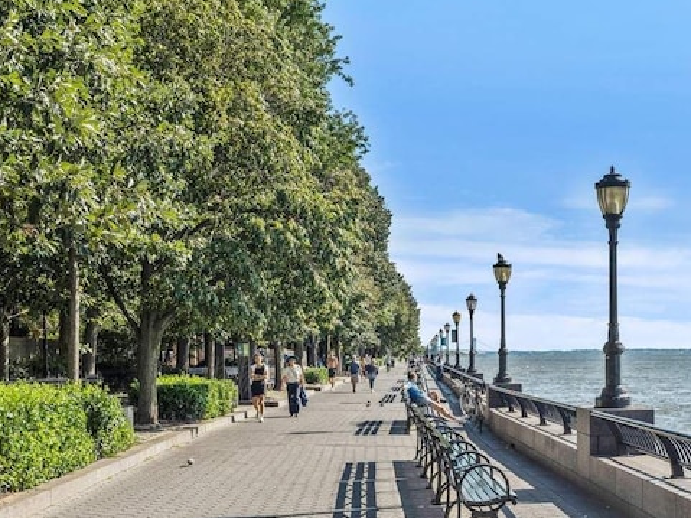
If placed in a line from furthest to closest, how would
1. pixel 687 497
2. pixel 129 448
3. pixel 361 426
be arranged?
pixel 361 426, pixel 129 448, pixel 687 497

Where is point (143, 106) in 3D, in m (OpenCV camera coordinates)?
(-3.57, -2.70, 17.33)

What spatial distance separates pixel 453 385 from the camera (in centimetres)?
4076

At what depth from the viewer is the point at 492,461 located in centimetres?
1602

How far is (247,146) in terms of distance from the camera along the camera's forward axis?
67.9 ft

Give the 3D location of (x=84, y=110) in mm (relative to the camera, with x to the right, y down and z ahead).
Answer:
(-2808, -1597, 10554)

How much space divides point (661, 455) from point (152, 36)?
1402cm

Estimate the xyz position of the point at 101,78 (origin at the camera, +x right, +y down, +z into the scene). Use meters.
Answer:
(-2.81, -2.08, 11.32)

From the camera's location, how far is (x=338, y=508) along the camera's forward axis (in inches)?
436

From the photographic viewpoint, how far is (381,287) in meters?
72.6

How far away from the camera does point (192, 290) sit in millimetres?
19497

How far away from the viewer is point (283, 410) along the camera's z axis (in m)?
30.2

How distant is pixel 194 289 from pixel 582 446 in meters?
9.49

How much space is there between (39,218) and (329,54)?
29283mm

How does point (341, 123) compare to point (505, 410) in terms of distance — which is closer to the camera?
point (505, 410)

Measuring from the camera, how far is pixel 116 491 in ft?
41.1

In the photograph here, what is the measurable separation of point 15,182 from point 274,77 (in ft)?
41.1

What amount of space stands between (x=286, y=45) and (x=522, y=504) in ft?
52.1

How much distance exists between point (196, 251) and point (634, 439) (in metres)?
10.8

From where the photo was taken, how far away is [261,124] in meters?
20.4

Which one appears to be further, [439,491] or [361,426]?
[361,426]

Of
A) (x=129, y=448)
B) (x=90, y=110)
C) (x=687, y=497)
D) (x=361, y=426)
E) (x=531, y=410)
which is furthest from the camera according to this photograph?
(x=361, y=426)

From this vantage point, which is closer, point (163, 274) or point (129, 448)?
point (129, 448)
